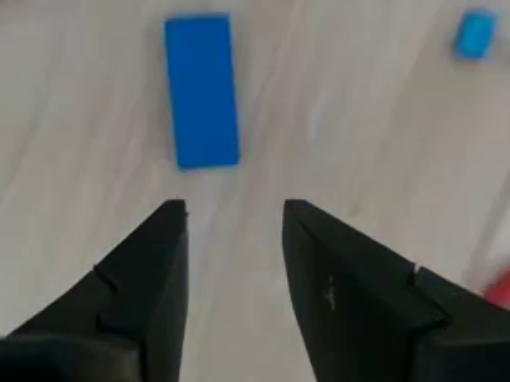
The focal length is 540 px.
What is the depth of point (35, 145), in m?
0.173
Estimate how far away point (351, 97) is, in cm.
17.9
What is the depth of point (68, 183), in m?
0.175
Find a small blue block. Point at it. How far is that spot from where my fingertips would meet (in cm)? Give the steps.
Where the fingertips would meet: pixel (232, 217), depth ≈ 11.0 cm
Small blue block: pixel (203, 92), depth ≈ 16.9 cm
Ahead = object depth − fingertip depth = 16.9 − 11.0 = 5.9 cm
Right of the fingertips ≈ -0.3 cm
Down from the fingertips ≈ -2.9 cm
Distance = √(ahead² + right² + down²) = √(5.9² + (-0.3)² + (-2.9)²) = 6.6 cm
